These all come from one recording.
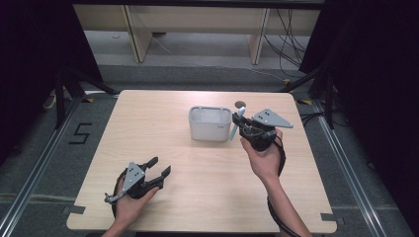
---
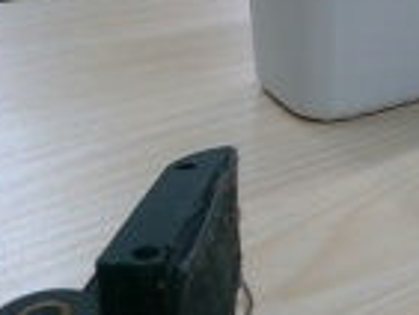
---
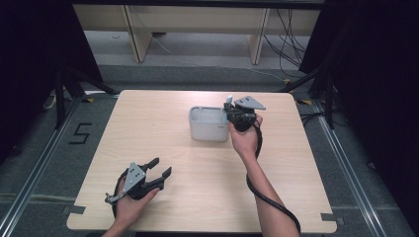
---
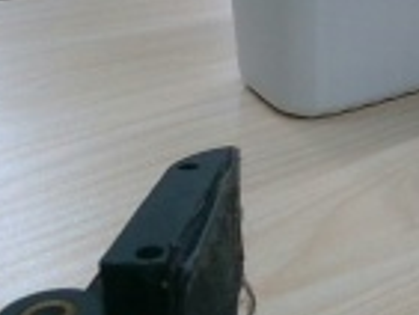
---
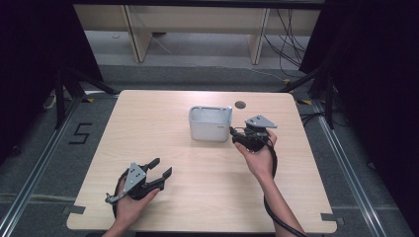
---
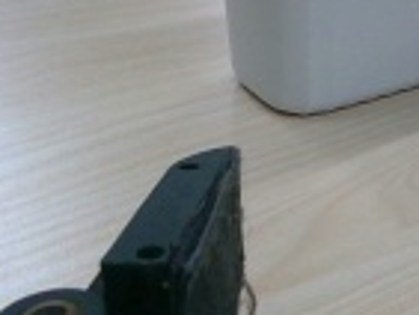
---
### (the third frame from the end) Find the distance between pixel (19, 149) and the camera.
About 28.0 centimeters.

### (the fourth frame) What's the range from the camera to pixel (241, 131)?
About 27.4 centimeters.

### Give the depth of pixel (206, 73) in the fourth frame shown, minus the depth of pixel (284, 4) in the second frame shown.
7.3 centimeters.

